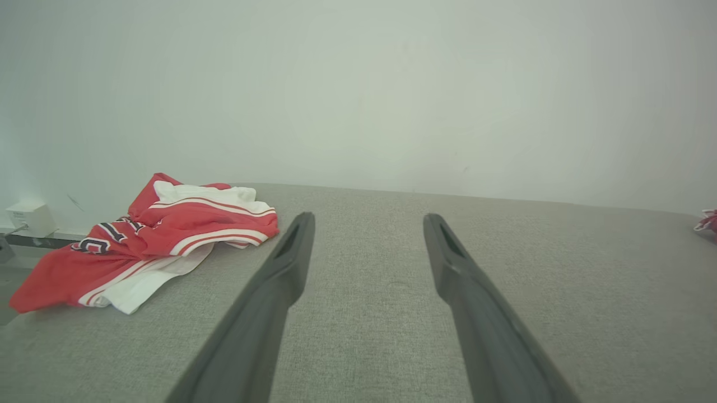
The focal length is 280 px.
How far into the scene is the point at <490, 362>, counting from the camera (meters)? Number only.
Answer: 0.057
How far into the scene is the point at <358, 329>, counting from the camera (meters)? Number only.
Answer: 0.226
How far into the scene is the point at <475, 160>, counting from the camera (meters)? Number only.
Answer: 0.646
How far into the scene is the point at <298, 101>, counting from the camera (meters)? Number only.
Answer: 0.600
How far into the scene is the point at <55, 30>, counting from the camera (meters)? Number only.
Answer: 0.551
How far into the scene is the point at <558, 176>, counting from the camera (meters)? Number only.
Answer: 0.658
